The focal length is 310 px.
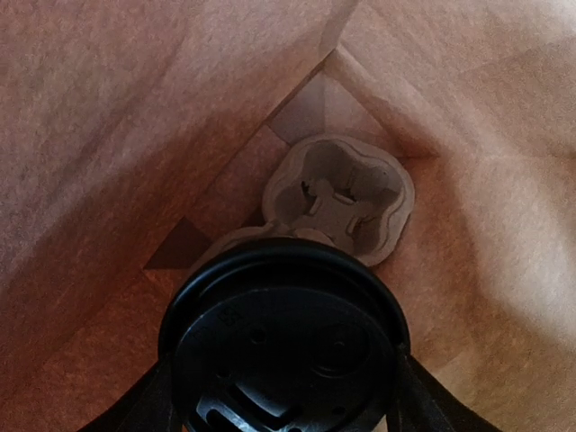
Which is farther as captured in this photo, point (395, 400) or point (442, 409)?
point (395, 400)

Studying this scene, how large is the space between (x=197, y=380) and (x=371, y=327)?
0.054 meters

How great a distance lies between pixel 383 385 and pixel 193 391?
59 millimetres

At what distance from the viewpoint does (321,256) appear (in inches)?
3.60

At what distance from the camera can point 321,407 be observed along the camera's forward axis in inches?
3.28

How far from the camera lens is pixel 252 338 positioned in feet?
0.275

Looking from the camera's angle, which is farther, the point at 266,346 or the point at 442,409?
the point at 266,346

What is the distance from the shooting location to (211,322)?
3.26 inches

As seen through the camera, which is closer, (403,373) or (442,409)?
(442,409)

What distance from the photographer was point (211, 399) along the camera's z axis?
0.083 metres

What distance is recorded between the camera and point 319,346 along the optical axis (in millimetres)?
83

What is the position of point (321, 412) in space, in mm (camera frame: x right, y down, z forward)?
(13, 62, 83)

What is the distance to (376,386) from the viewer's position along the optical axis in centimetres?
8.3

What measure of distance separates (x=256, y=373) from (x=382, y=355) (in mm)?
38

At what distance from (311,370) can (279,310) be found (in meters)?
0.022

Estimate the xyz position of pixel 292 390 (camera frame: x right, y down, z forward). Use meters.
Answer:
(0.004, 0.053, 0.083)

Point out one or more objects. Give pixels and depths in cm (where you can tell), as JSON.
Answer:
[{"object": "cardboard cup carrier", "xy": [346, 193]}, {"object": "takeout coffee", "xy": [283, 337], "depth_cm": 8.4}]

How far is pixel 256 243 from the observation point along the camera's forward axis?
3.71 inches
